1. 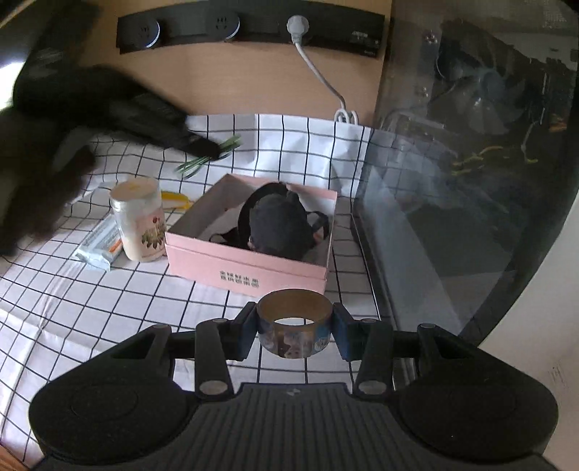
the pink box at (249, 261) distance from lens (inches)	11.5
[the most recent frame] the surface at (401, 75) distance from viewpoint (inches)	10.8
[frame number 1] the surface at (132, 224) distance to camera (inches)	12.0
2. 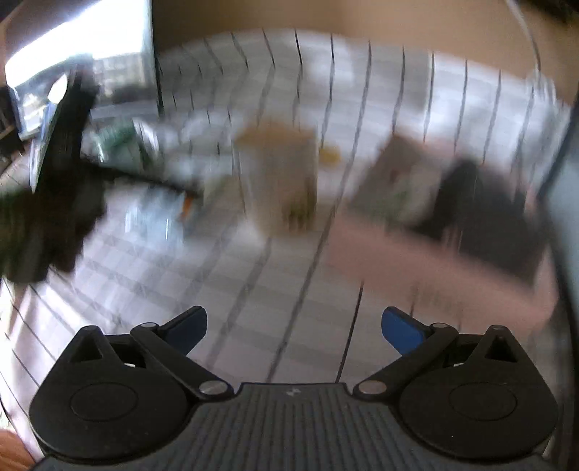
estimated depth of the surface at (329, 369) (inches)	7.1
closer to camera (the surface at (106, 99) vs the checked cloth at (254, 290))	checked cloth at (254, 290)
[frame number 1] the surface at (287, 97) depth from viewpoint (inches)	16.7
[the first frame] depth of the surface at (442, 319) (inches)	7.2
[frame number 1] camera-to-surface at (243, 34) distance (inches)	13.6
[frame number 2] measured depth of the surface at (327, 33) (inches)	11.1
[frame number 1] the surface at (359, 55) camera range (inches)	14.6
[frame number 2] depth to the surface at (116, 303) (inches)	8.6
